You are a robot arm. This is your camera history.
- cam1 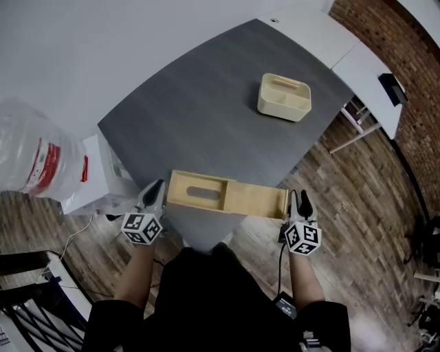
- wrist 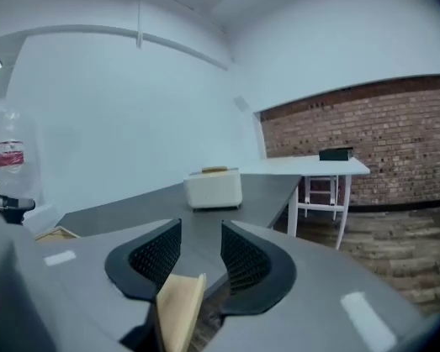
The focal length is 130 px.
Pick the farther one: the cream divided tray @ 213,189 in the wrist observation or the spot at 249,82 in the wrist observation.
the spot at 249,82 in the wrist observation

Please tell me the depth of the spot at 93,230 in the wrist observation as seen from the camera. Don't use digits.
thirty-two centimetres

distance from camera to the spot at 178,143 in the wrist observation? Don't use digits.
ninety-seven centimetres

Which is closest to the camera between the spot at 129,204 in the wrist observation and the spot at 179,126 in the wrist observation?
the spot at 129,204 in the wrist observation

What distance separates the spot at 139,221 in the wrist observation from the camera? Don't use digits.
forty centimetres

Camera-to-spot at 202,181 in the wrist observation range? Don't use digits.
forty-two centimetres

